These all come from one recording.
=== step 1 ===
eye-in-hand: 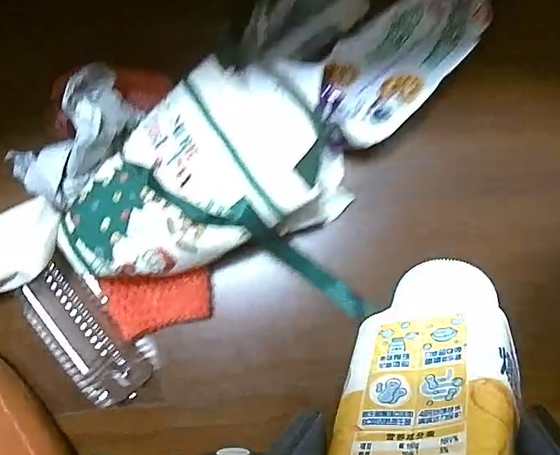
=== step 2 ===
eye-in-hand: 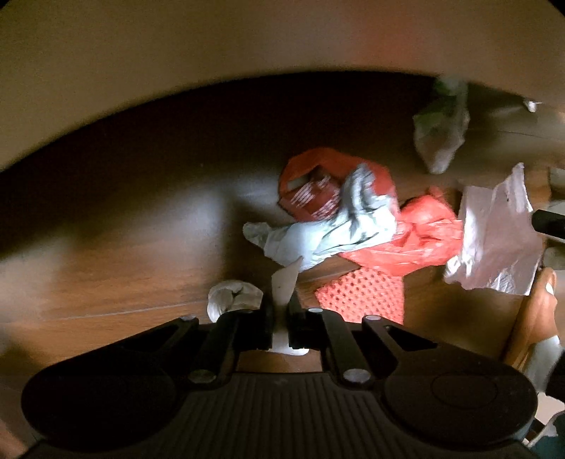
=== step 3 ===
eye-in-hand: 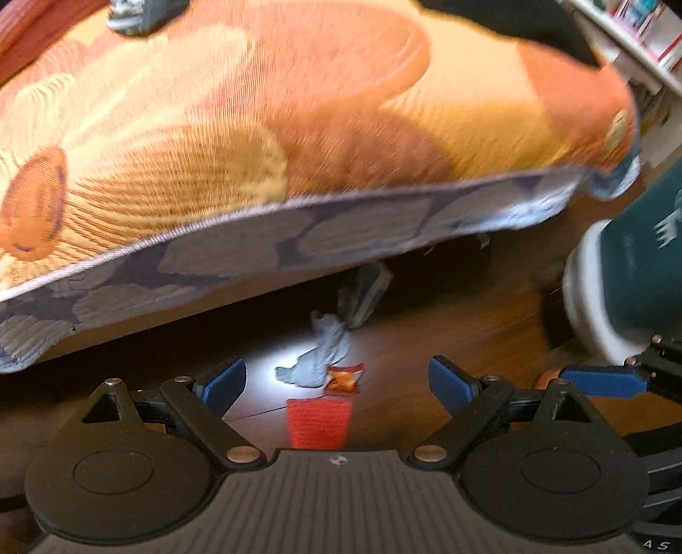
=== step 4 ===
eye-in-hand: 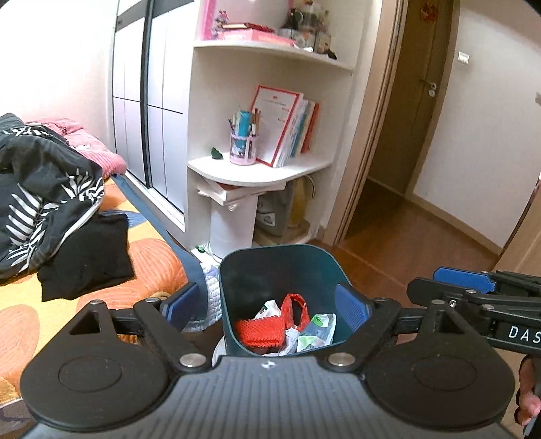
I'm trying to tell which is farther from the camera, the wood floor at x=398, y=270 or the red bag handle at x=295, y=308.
wood floor

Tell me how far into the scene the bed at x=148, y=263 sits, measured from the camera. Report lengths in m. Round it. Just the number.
0.48

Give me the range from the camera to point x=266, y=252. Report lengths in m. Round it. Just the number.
0.50

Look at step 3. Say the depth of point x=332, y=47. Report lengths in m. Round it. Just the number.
0.17

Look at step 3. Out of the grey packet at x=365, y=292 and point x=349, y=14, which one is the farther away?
grey packet at x=365, y=292

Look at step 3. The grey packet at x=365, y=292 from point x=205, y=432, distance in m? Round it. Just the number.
0.45

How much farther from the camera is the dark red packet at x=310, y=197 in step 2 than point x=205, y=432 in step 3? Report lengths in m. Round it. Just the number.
0.18

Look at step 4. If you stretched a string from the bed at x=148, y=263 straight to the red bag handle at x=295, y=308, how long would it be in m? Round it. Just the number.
0.35

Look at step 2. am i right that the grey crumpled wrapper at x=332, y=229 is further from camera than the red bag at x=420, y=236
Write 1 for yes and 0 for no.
0

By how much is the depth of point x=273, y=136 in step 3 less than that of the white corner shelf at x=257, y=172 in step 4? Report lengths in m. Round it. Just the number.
0.69

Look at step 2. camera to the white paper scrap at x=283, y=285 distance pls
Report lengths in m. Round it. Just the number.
0.12

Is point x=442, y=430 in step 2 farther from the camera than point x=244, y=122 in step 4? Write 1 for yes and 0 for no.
0

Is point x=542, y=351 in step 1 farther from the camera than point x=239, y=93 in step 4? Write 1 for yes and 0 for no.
0

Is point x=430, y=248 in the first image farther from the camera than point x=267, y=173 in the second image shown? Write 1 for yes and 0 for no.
1

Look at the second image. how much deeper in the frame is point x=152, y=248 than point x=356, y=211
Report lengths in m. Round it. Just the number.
0.05

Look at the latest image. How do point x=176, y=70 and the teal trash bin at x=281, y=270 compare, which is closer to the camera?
teal trash bin at x=281, y=270

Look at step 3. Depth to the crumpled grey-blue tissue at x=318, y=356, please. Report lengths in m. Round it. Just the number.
0.50

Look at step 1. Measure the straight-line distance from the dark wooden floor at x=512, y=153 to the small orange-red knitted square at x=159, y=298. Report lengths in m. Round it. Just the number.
0.31

